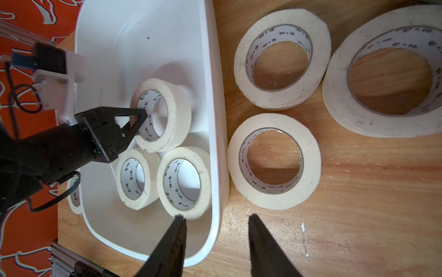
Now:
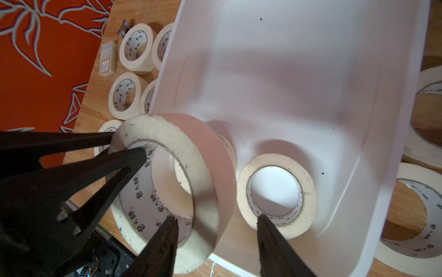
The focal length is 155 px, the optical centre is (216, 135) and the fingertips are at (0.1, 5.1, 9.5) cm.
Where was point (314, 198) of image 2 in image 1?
[206, 174]
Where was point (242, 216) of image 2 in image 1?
[166, 211]
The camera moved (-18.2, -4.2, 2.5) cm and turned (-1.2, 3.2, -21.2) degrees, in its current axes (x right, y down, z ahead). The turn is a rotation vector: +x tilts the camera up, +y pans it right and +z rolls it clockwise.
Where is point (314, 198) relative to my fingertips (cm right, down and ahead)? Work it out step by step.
Same point in image 1: (206, 174)
Lens distortion: small
Without the rotation = (206, 174) rotated by (1.2, -3.2, 21.2) degrees = (185, 163)
Disparity in x = 185 - 314 = -129 px
Pixels from centre = 185 - 216 = -31 px
Depth = (focal length * move right - pixels from centre * move ahead) / disparity = (155 * (-18.2) - (-31) * 2.5) / (-129) = (-2821 - (-77.5)) / (-129) = -2743.5 / (-129) = 21.3 cm
Right of the camera ~ 13.6 cm
Down from the camera ~ 8.0 cm
Offset = (right, down, depth) - fingertips = (13.6, 8.0, 21.3) - (0.1, 5.1, 9.5) = (13.5, 2.9, 11.8) cm
Between the fingers? no
